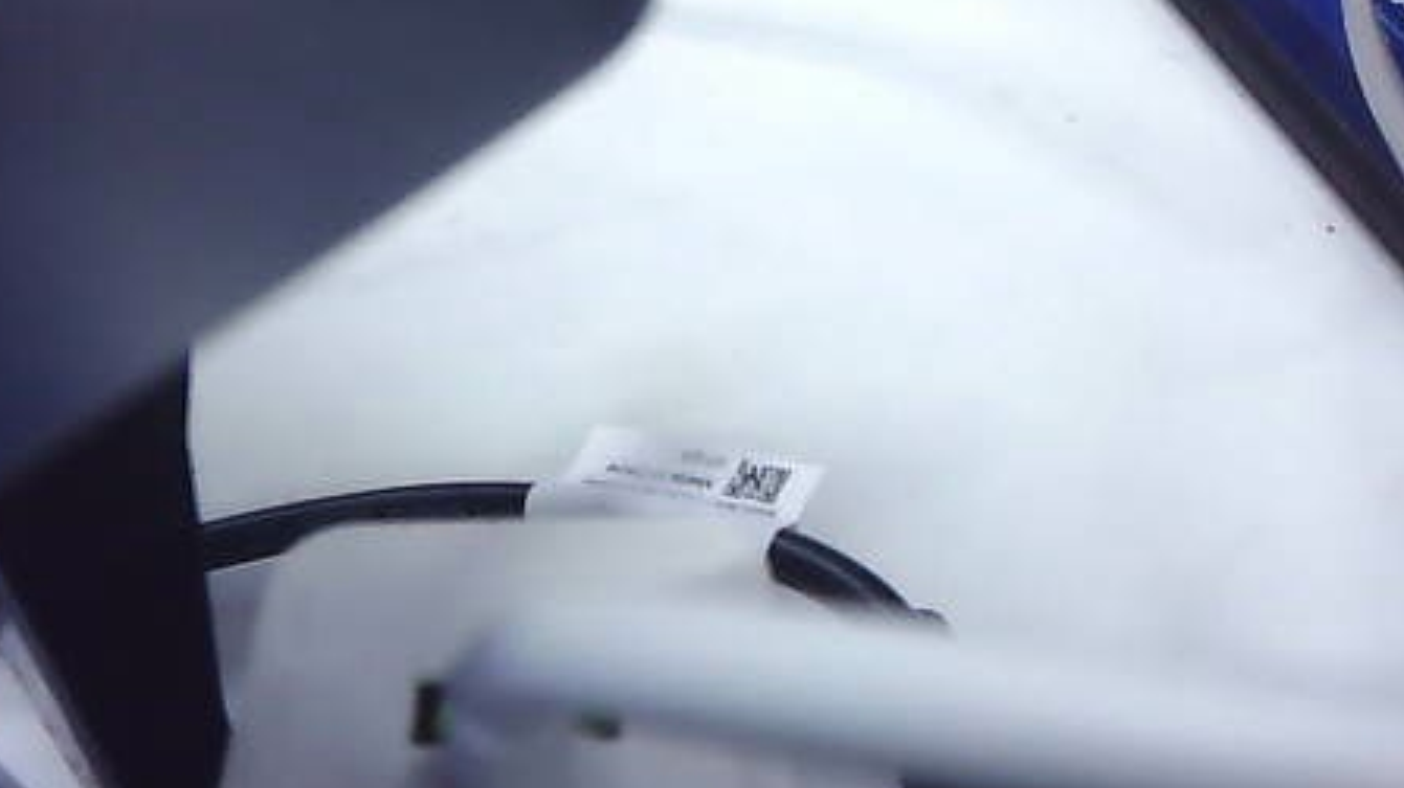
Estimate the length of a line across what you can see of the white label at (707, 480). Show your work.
Physical size ≈ 3.5 cm
Edges: (566, 470), (816, 489)
Size in the image = √((816 - 566)² + (489 - 470)²) = 251 px
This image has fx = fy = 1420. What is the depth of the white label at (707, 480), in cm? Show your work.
Depth = focal length × physical size / size in the image = 1420 × 3.5 / 251 = 19.8 cm
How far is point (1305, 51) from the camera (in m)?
0.25
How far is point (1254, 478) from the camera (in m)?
0.21
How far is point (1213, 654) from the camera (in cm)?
19.2
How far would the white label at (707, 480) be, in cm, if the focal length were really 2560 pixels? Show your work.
Depth = focal length × physical size / size in the image = 2560 × 3.5 / 251 = 35.7 cm
